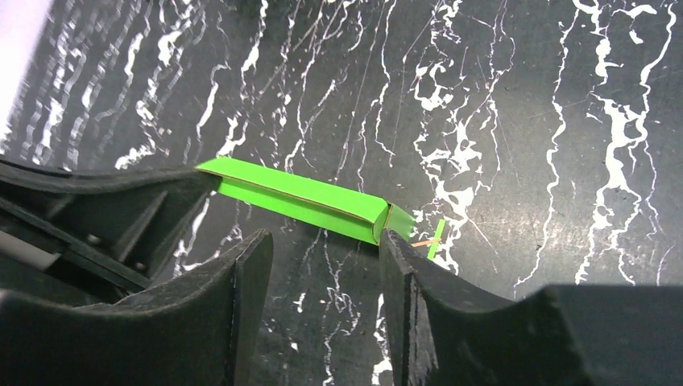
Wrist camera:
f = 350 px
From the look of it, the surface at <329, 289> is 280 millimeters from the camera.
The estimated distance from the surface at <72, 47> to the surface at <29, 213> is 441 millimeters.
Between the surface at <359, 211> and the surface at <602, 42>, the more distant from the lens is the surface at <602, 42>.
From the look of it, the surface at <72, 47> is 467 millimeters from the camera.
Measured from the camera, the surface at <29, 213> is 153 millimeters away.
